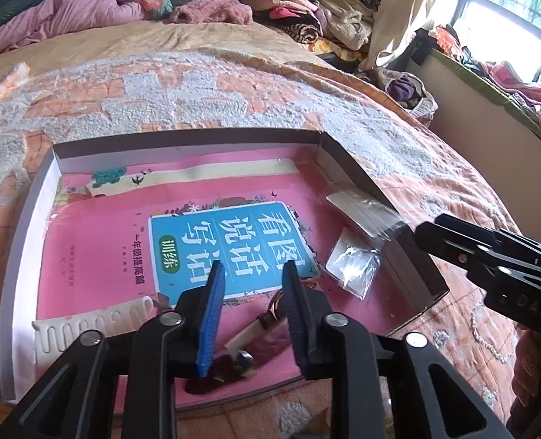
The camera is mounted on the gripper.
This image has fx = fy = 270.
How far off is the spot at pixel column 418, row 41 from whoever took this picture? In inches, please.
52.3 inches.
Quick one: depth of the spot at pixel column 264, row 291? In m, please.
0.183 metres.
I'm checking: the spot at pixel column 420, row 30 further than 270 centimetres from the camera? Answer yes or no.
No.
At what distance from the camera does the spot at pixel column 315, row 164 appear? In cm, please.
30.9 centimetres.
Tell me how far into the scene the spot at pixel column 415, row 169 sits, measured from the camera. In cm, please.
38.3 centimetres.
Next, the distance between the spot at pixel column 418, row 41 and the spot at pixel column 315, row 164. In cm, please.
182.9 centimetres.
